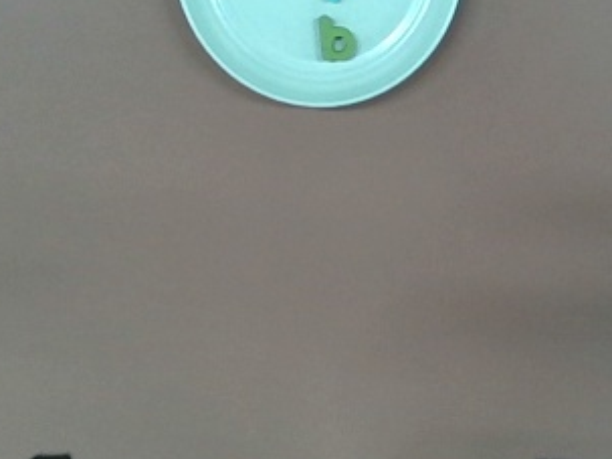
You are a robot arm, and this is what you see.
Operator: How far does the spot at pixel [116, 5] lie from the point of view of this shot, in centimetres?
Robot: Close to 57.3 cm.
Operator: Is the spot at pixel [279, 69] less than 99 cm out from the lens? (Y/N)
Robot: Y.
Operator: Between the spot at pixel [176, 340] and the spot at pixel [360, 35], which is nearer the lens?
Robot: The spot at pixel [360, 35], by the look of it.
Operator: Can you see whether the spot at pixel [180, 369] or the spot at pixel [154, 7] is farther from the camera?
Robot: The spot at pixel [180, 369] lies farther out.
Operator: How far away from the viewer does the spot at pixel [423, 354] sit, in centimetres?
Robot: I'd say 64.3 cm.
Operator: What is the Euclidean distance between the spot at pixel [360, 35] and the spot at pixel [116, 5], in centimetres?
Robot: ~17.9 cm
